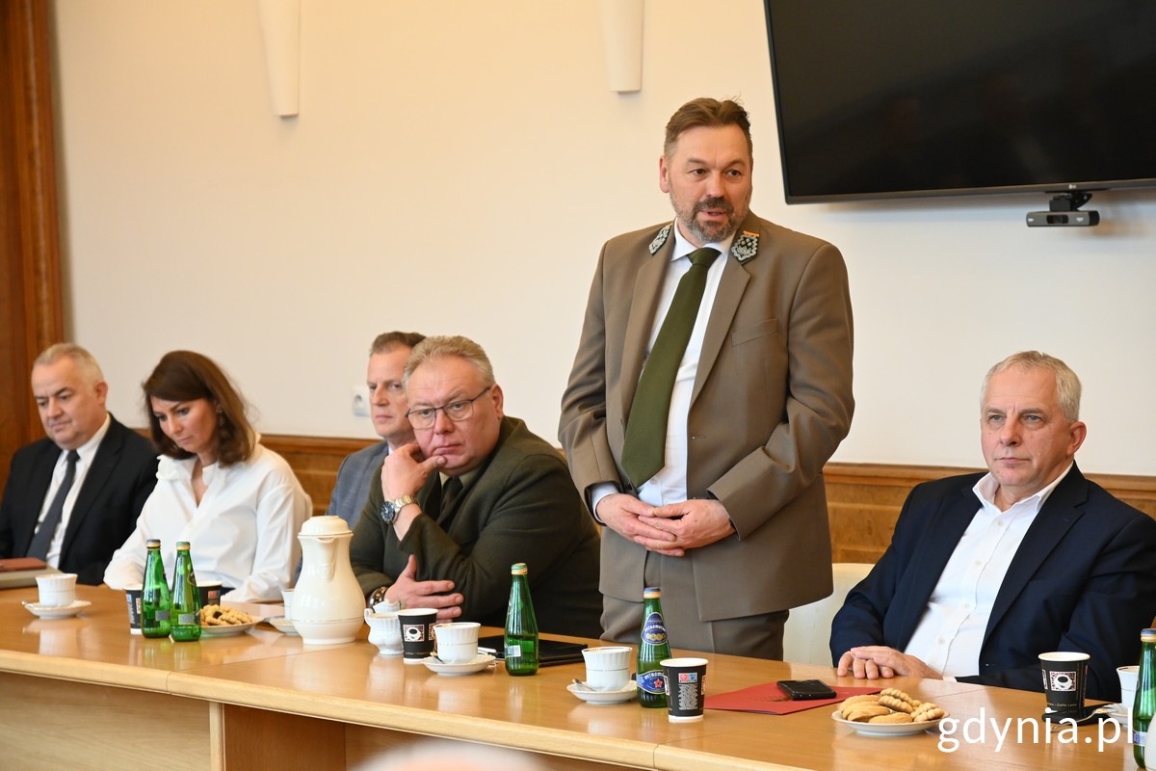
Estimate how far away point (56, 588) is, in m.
7.241
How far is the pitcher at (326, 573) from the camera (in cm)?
669.9
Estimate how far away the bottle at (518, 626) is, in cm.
610.2
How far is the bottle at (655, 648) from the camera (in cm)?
562.6
